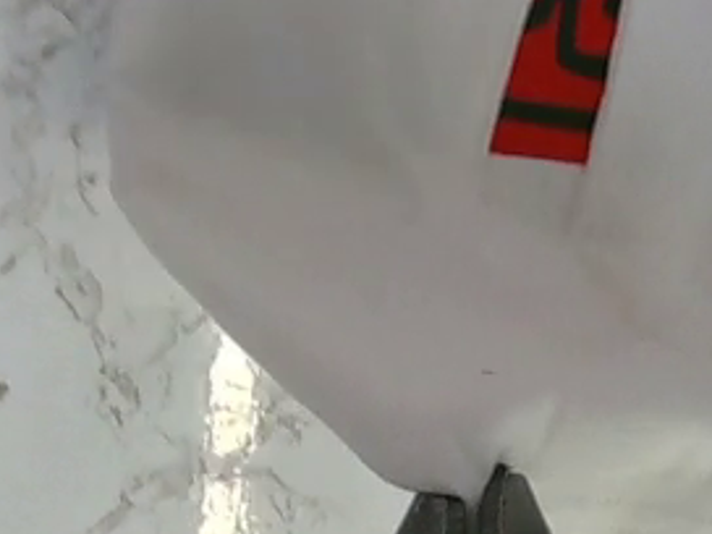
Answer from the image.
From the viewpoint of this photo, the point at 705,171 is 13.8 inches away.
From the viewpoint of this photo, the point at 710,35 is 13.3 inches away.
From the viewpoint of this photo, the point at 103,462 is 12.1 inches away.
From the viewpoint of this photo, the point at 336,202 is 11.9 inches away.
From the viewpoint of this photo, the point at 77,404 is 11.9 inches away.
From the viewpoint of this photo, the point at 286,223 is 11.5 inches away.
